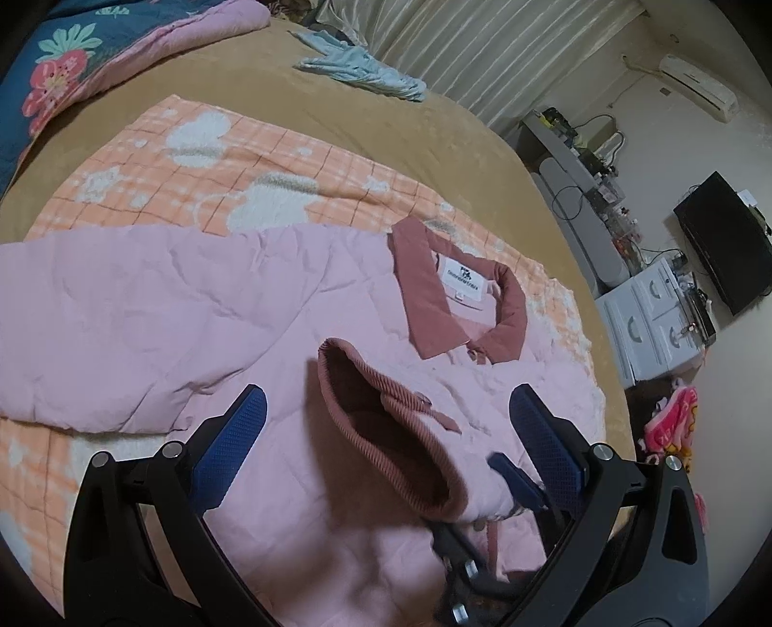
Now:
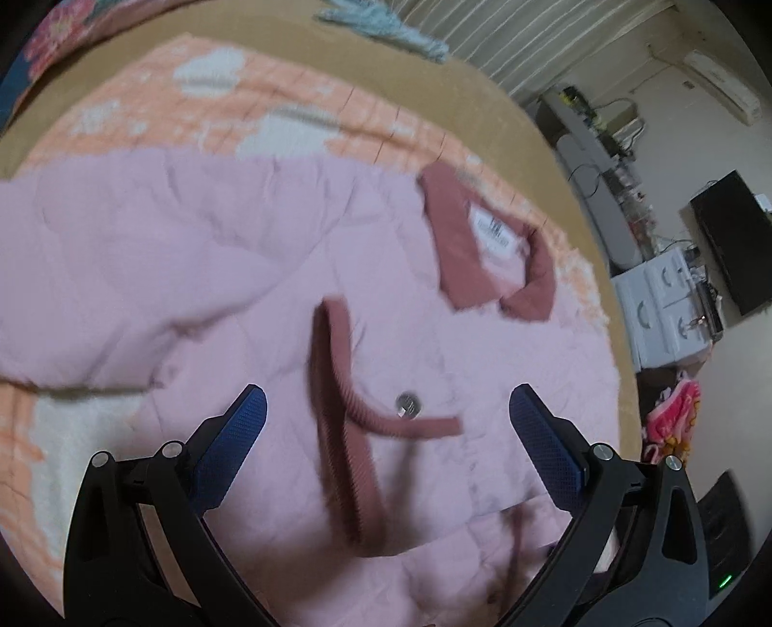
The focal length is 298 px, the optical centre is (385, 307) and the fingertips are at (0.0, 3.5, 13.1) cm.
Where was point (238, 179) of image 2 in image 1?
[230, 257]
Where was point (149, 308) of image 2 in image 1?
[167, 371]
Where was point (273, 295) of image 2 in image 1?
[266, 358]
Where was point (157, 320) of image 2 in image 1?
[175, 380]
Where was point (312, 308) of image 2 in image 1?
[304, 362]
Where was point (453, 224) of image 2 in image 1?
[421, 279]
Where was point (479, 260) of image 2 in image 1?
[448, 308]
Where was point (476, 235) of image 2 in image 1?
[445, 285]
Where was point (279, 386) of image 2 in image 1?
[273, 431]
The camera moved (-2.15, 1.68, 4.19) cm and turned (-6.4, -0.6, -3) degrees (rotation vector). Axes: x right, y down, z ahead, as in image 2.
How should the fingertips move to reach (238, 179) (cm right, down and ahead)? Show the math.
In image 1: (230, 257)
Lens distortion: too large to triangulate
Depth by eye ≈ 18.0 cm
Right of the camera ≈ -10.5 cm
Down from the camera ≈ -9.2 cm
From the fingertips = (right, down, depth) - fingertips = (-10.5, -9.2, 18.0) - (0.0, 3.5, 13.1) = (-10.5, -12.7, 4.9) cm
Between the fingers? no
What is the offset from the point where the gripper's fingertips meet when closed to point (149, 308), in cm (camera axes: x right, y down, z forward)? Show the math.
In image 1: (167, 371)
Lens distortion: too large to triangulate
Depth by eye ≈ 11.4 cm
Right of the camera ≈ -11.8 cm
Down from the camera ≈ 0.1 cm
From the fingertips = (right, down, depth) - fingertips = (-11.8, 0.1, 11.4) - (0.0, 3.5, 13.1) = (-11.8, -3.4, -1.7) cm
Between the fingers? no
